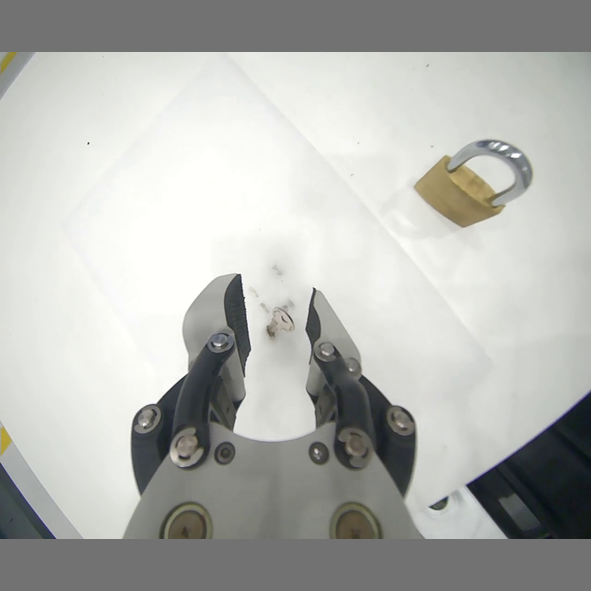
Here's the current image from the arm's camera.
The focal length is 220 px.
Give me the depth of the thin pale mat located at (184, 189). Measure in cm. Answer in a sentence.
It's roughly 17.2 centimetres from the lens.
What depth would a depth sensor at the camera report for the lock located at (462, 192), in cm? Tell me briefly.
Somewhere near 11.9 centimetres.
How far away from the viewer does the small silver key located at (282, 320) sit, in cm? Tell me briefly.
16.3 centimetres or so.
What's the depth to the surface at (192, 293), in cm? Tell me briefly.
About 17.6 centimetres from the camera.
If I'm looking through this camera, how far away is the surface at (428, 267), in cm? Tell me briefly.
15.1 centimetres from the camera.
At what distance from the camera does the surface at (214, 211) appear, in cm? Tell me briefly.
Around 17.0 centimetres.
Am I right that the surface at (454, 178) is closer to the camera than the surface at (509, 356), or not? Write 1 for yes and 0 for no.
1
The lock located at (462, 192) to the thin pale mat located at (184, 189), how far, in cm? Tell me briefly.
About 18.9 centimetres, straight-line.
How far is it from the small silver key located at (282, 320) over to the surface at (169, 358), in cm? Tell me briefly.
approx 10.0 centimetres
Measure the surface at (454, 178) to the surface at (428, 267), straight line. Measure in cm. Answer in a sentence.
That's roughly 5.7 centimetres.
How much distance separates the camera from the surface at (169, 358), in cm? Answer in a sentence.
The surface at (169, 358) sits about 18.1 centimetres away.
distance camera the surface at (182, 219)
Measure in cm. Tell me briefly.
Roughly 17.4 centimetres.
